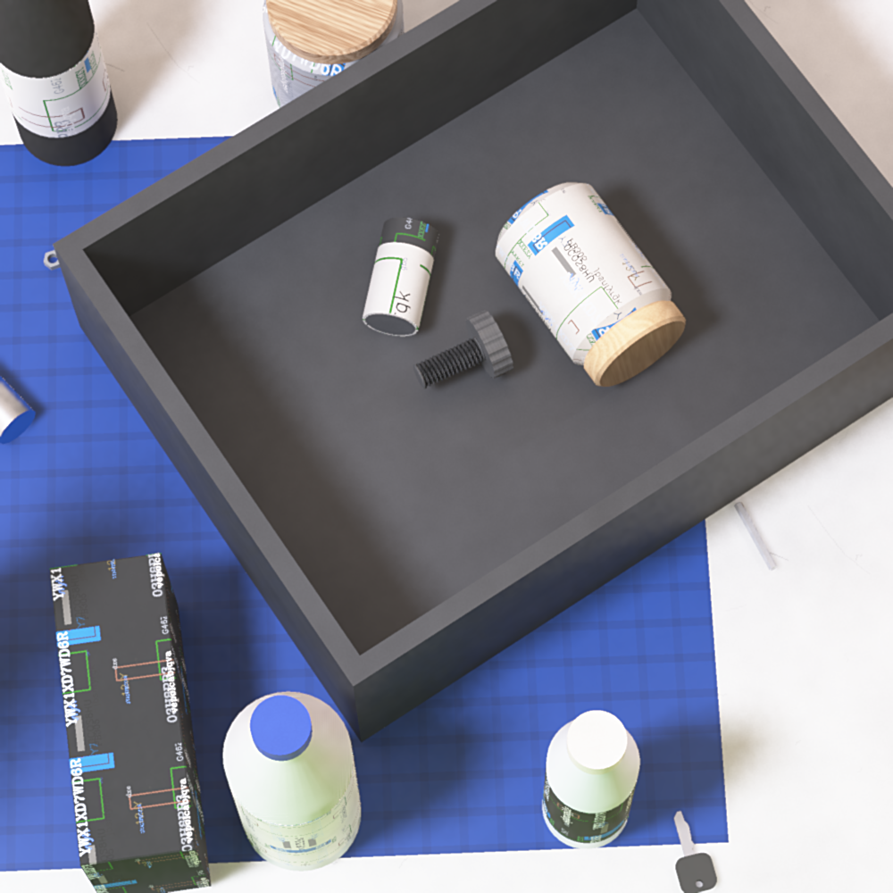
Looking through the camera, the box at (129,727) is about 1.53 metres away.
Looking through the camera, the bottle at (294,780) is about 1.45 metres away.
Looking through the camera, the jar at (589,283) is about 1.64 metres away.
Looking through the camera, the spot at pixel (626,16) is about 1.77 metres away.
